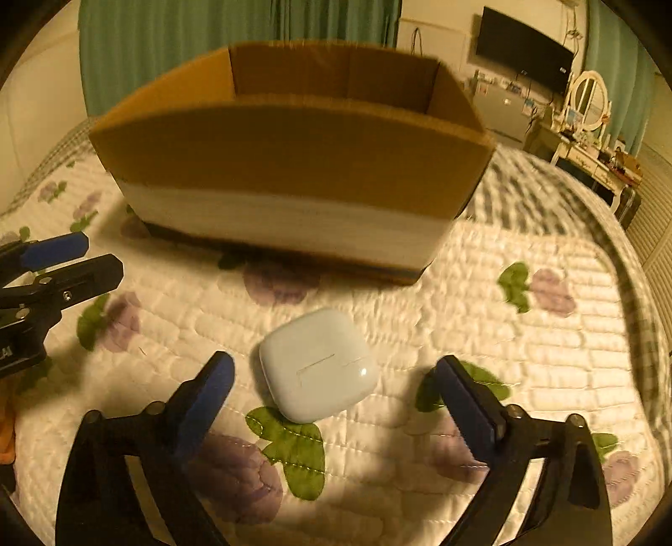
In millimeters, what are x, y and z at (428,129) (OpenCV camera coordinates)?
(31, -51, 73)

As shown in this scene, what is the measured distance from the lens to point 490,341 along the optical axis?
0.125 m

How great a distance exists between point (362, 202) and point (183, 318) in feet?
0.385

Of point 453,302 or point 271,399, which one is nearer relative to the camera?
point 271,399

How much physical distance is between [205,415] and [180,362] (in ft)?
0.165

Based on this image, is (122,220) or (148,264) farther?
(122,220)

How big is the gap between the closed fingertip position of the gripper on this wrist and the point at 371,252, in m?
0.055

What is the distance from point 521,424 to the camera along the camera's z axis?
0.057 m

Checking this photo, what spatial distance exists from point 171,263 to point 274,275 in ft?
0.256

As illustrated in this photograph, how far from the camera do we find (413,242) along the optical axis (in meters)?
0.124

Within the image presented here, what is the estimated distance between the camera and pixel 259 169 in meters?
0.098

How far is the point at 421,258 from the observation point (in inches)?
5.27

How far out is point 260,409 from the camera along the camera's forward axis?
106 millimetres

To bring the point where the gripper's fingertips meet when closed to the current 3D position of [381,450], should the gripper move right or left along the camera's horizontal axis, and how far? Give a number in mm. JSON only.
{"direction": "right", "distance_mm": 19}

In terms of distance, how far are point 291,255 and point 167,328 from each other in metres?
0.088

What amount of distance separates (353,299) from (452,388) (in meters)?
0.076

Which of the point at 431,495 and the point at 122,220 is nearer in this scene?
the point at 431,495

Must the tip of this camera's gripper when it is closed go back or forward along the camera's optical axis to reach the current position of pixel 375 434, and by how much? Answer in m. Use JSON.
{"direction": "back", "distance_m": 0.029}

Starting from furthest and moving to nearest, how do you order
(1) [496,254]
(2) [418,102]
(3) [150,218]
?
(2) [418,102] → (1) [496,254] → (3) [150,218]

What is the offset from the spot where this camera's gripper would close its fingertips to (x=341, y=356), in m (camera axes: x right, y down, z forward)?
(0.001, -0.004, -0.018)

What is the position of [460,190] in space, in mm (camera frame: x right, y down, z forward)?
(50, -36, 91)

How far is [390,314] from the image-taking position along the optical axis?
0.468 ft

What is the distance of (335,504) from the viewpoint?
0.261 ft

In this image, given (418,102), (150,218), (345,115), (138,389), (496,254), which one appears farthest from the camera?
(418,102)

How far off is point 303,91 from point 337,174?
0.650 ft

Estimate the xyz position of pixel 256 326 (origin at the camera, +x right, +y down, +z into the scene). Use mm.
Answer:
(-43, 24, 134)

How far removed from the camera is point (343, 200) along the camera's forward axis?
4.24 inches
